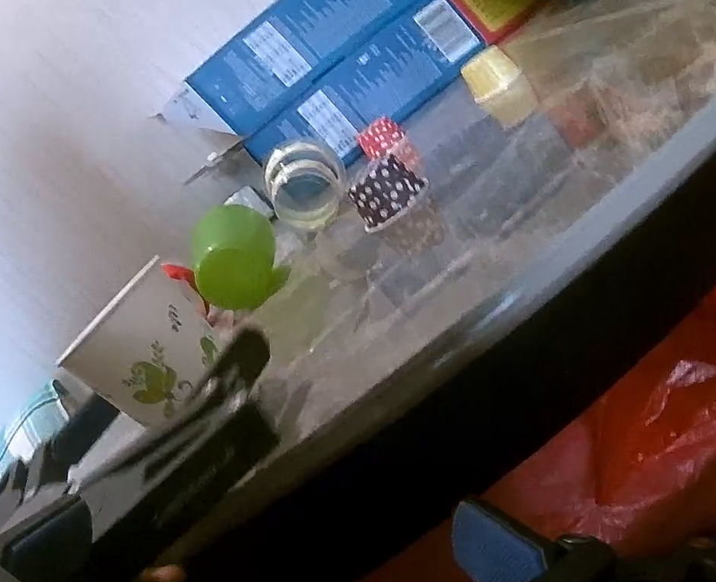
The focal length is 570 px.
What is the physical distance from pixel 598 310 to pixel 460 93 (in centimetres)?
38.6

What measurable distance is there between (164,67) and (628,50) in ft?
2.405

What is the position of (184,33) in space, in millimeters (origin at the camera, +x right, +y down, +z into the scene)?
(-254, -411, 803)

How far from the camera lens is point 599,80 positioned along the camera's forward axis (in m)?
0.263

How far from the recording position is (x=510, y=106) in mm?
340

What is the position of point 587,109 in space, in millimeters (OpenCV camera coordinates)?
(109, -87, 245)

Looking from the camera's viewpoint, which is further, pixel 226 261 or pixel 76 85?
pixel 76 85

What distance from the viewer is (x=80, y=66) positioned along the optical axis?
0.791 meters

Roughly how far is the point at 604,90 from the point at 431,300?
0.146m

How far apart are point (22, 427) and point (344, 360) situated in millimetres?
861

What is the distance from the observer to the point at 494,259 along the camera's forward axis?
0.195 meters

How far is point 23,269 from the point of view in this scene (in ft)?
2.832

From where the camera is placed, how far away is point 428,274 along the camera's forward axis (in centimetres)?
22.7

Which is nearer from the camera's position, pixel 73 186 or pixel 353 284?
pixel 353 284

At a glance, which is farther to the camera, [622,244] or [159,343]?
[159,343]

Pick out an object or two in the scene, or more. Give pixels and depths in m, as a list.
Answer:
- green plastic cup [234,258]: 0.395 m
- paper cup [146,357]: 0.219 m

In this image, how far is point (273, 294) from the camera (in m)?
0.401

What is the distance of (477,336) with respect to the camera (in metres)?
0.176
